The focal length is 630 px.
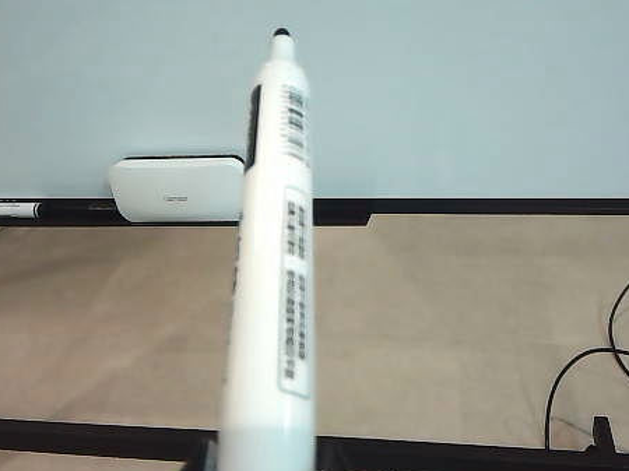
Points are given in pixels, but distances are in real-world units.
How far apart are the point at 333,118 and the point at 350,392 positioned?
2.919 feet

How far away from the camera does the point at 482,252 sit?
65.59 inches

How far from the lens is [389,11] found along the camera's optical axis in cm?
48.2

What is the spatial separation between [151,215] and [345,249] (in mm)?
1180

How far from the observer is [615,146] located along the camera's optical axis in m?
0.511

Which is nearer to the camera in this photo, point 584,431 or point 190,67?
point 190,67

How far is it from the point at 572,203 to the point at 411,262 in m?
1.127

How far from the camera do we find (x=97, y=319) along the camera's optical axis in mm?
1644

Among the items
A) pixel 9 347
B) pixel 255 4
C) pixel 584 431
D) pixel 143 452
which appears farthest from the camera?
pixel 9 347

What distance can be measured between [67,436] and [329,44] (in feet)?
2.149

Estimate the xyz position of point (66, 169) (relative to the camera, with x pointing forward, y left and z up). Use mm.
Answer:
(626, 242, 64)

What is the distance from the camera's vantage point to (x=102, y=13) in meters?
0.526

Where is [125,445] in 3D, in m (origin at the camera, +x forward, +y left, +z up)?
(0.844, 0.245, -0.271)

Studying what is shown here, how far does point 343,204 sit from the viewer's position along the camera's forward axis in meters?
0.587

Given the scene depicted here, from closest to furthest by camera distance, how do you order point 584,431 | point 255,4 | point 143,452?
point 255,4 < point 143,452 < point 584,431

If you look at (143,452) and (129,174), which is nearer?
(129,174)

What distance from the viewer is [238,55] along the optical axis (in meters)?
0.525

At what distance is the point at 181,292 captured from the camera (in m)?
1.691

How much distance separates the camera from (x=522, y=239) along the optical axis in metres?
1.692

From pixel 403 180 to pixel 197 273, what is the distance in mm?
1266

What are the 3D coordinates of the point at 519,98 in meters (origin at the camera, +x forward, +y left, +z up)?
(0.502, -0.164, 0.110)

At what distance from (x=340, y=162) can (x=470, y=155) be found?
11.4 centimetres

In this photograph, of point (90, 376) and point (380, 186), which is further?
point (90, 376)
